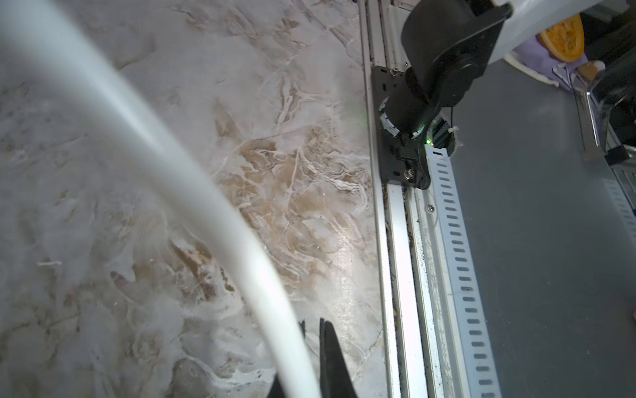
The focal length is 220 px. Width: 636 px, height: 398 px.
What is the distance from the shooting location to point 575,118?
484mm

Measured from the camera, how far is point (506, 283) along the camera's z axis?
11.53 inches

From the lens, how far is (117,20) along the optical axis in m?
0.291

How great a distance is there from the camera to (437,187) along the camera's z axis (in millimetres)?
322

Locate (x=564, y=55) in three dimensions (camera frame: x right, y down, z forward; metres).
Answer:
(0.569, -0.322, 0.508)

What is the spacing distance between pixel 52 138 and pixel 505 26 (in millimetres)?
442

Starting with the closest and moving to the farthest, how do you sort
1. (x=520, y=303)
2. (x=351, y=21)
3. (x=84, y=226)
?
(x=84, y=226) < (x=520, y=303) < (x=351, y=21)

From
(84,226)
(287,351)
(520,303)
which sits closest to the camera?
(287,351)

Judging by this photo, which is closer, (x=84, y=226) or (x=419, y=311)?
(x=84, y=226)

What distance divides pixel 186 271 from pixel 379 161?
0.261m

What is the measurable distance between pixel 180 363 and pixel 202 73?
12.11 inches

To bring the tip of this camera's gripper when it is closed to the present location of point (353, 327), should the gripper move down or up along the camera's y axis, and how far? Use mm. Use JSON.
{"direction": "down", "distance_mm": 65}

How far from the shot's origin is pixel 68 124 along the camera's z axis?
0.758 ft

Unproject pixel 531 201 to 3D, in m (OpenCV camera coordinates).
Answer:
(0.351, -0.009, 0.359)

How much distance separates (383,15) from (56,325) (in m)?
0.624

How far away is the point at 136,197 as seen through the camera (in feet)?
0.731

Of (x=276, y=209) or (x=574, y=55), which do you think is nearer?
(x=276, y=209)

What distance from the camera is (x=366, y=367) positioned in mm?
219

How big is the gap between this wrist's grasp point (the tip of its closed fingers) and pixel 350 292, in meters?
0.155

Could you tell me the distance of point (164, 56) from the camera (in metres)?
0.288

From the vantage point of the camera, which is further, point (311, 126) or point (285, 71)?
point (285, 71)

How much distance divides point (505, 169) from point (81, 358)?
22.20 inches

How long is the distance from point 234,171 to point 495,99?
0.504 meters

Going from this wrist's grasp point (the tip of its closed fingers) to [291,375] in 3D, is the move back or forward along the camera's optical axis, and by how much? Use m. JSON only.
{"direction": "back", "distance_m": 0.029}

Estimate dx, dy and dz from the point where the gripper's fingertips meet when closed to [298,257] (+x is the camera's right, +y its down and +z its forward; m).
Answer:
(-0.017, 0.001, 0.145)

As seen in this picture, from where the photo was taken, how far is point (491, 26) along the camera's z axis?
0.192 meters

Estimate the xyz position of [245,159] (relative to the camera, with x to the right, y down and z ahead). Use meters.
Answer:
(-0.081, -0.053, 0.265)
